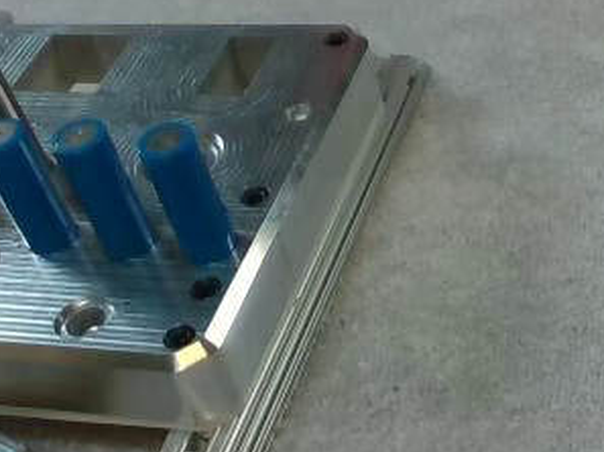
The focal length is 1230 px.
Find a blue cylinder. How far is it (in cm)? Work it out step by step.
Position in the image: (3, 145)
Edges: (1, 199), (47, 176)
Apparent size = sqrt((47 - 1)^2 + (199 - 176)^2) = 51 px
Actual size ≈ 1.7 cm
Distance = focal length * actual size / apparent size = 1230 * 1.7 / 51 = 41.0 cm
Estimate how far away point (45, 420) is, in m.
0.46
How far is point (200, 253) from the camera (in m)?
0.41
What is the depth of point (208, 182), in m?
0.40
